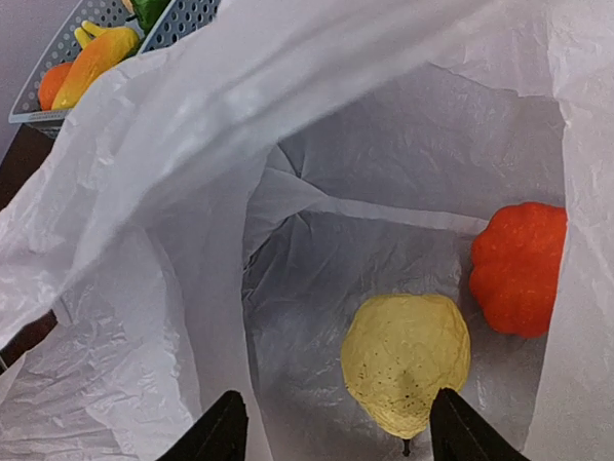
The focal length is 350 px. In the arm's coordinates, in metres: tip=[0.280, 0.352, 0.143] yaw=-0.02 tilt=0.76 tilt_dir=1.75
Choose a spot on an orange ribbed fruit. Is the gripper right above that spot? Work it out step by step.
Orange ribbed fruit: at (520, 268)
Going straight down, the gripper lands at: (362, 384)
Gap right in the image ≈ 0.087 m
Gap up in the image ≈ 0.054 m
Image right, in the arm's axes = (cos(yaw), sin(yaw)) = (cos(-0.02), sin(-0.02)) = (1.000, -0.020)
Image up, in the arm's axes = (-sin(yaw), cos(yaw)) = (0.020, 1.000)
Move = gap right × image right + gap up × image up = 0.087 × (1.000, -0.020) + 0.054 × (0.020, 1.000) = (0.088, 0.052) m
Target = tip + move = (0.280, 0.352) + (0.088, 0.052) = (0.368, 0.404) m
Length of the move = √(0.088² + 0.052²) = 0.102 m
Lined up (within 0.02 m)? 0.102 ≥ 0.02, so no
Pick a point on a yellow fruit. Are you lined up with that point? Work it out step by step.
Yellow fruit: at (407, 362)
Going straight down, the gripper lands at: (362, 384)
Gap right in the image ≈ 0.021 m
Gap up in the image ≈ 0.010 m
Image right, in the arm's axes = (cos(yaw), sin(yaw)) = (cos(-0.02), sin(-0.02)) = (1.000, -0.020)
Image up, in the arm's axes = (-sin(yaw), cos(yaw)) = (0.020, 1.000)
Move = gap right × image right + gap up × image up = 0.021 × (1.000, -0.020) + 0.010 × (0.020, 1.000) = (0.021, 0.010) m
Target = tip + move = (0.280, 0.352) + (0.021, 0.010) = (0.301, 0.362) m
Length of the move = √(0.021² + 0.010²) = 0.023 m
Lined up (within 0.02 m)? 0.023 ≥ 0.02, so no
